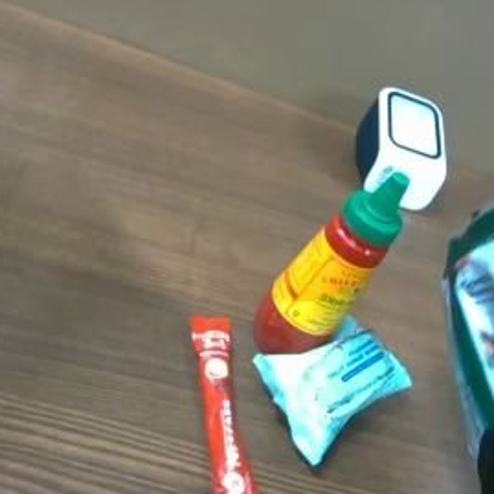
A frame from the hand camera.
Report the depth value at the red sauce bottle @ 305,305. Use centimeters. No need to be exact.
Close to 44 cm.
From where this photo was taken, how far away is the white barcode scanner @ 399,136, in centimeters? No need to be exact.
68 cm or so.
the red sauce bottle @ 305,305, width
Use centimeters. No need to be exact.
About 5 cm, judging by the image.
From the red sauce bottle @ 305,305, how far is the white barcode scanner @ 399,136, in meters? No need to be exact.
It's about 0.33 m.
